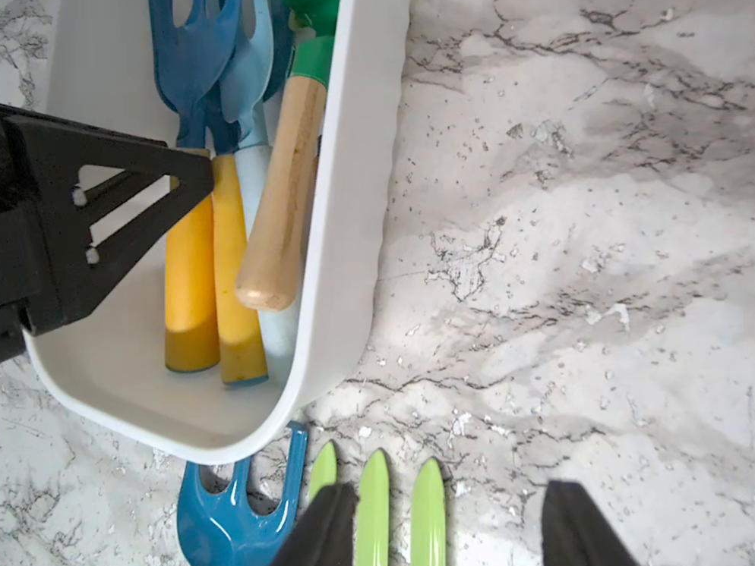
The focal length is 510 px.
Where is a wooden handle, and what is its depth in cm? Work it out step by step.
Position in the image: (267, 286)
Opposite edges: (262, 309), (317, 82)
Apparent size = sqrt((317 - 262)^2 + (309 - 82)^2) = 234 px
Actual size ≈ 8.6 cm
Distance = focal length * actual size / apparent size = 510 * 8.6 / 234 = 18.7 cm
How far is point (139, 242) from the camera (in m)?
0.180
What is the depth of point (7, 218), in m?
0.140
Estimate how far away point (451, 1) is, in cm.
23.1
